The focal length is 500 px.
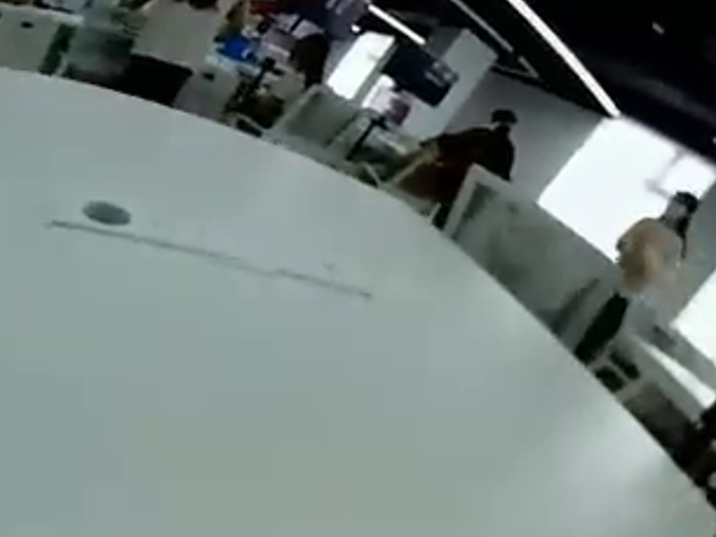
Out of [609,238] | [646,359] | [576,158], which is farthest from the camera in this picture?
[576,158]

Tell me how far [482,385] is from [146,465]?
1.015ft

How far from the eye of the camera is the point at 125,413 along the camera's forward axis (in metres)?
0.186

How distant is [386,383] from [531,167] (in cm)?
549.1

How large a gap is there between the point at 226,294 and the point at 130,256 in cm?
7.1

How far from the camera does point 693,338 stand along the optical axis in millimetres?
3561

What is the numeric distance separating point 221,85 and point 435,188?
1393 mm

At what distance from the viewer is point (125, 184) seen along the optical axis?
16.06 inches

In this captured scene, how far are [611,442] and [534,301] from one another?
527mm

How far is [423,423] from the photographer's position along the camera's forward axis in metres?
0.302

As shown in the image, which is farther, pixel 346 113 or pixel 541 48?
pixel 541 48

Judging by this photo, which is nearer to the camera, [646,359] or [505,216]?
[505,216]

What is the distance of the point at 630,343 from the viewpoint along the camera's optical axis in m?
1.883

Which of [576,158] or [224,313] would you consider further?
[576,158]

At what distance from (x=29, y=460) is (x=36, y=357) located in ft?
0.191

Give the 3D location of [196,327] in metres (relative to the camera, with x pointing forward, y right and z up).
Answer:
(0.270, -0.092, -0.028)

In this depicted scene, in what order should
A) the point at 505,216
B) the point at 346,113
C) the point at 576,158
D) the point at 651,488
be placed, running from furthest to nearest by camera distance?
the point at 576,158, the point at 346,113, the point at 505,216, the point at 651,488

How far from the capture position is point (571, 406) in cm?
50.0

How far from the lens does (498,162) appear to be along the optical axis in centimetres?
298.7

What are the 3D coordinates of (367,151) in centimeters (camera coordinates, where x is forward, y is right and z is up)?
(356.9, 4.2, 86.3)

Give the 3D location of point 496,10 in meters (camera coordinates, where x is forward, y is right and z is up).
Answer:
(4.653, 1.252, 2.854)

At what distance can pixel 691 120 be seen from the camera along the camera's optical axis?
3628 mm

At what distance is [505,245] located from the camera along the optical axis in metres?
1.033
